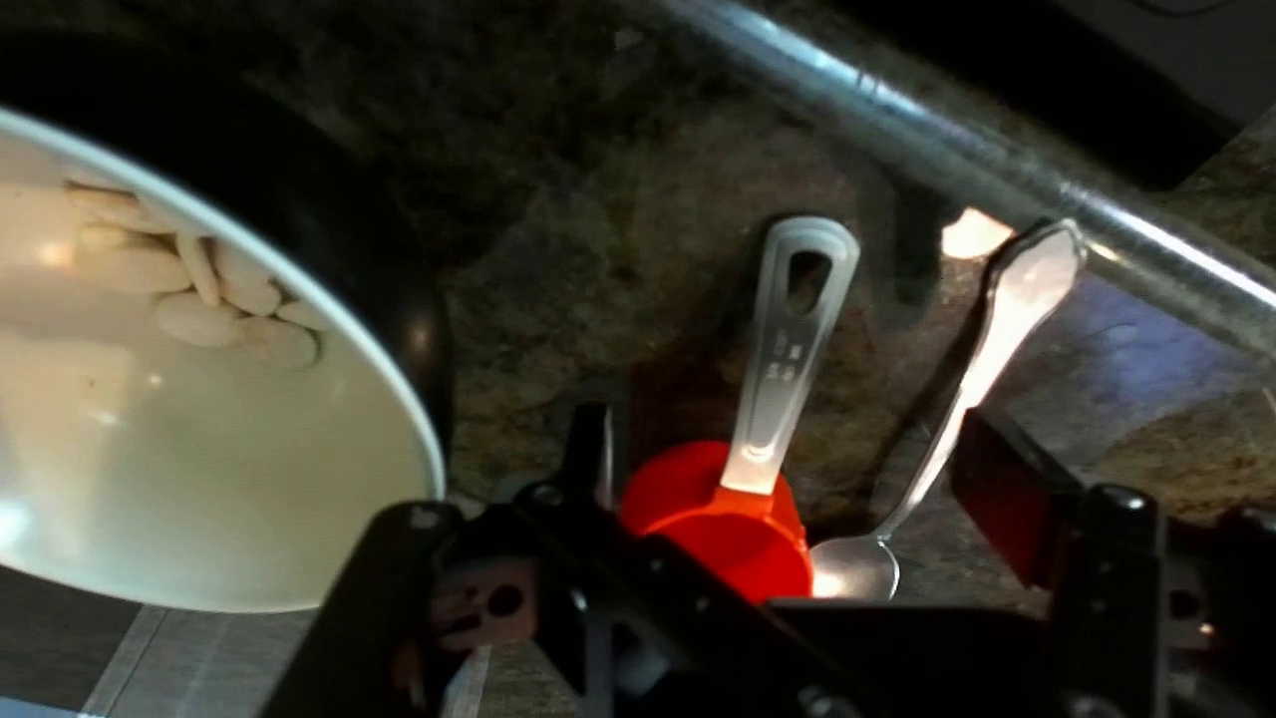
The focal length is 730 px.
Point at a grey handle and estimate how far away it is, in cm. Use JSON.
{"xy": [791, 335], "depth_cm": 16.1}
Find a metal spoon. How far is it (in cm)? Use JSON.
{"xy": [1034, 272], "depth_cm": 16.0}
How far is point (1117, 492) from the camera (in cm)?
11.9
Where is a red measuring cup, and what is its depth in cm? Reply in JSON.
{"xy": [706, 497], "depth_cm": 18.1}
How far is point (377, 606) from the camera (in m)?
0.09
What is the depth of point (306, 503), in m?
0.16
